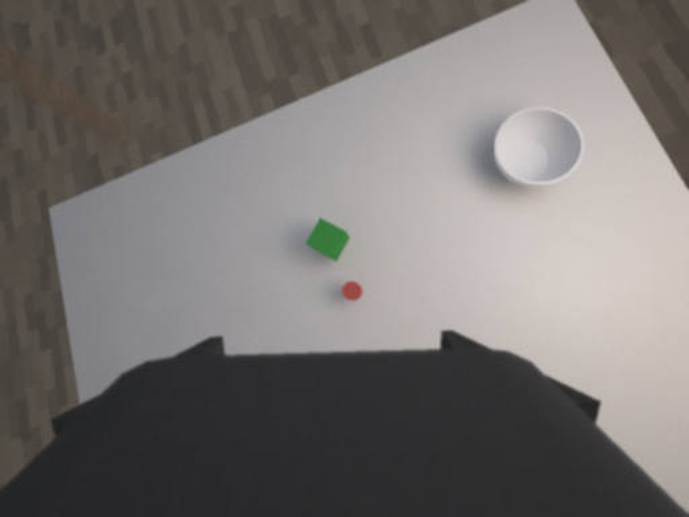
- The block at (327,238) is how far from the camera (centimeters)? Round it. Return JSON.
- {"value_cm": 42}
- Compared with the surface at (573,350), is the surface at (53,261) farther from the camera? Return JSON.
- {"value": true}
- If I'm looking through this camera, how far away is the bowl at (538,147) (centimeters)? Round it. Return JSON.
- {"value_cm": 43}
